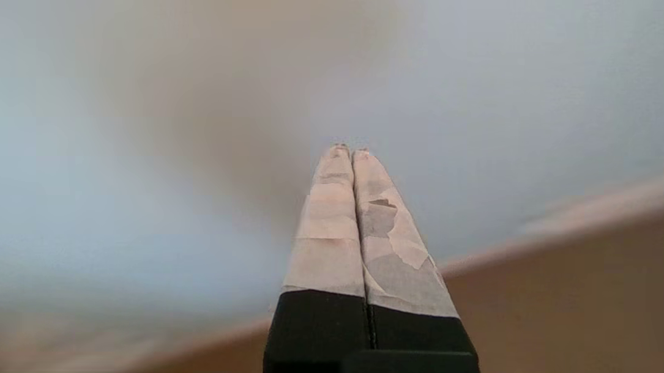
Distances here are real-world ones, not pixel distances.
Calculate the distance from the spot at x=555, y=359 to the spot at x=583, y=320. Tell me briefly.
Estimated: 106mm.

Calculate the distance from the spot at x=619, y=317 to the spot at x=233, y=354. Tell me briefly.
Estimated: 850mm.

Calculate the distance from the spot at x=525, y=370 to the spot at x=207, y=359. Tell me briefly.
Estimated: 705mm.

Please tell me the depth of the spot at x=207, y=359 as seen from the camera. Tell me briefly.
Estimated at 931mm.

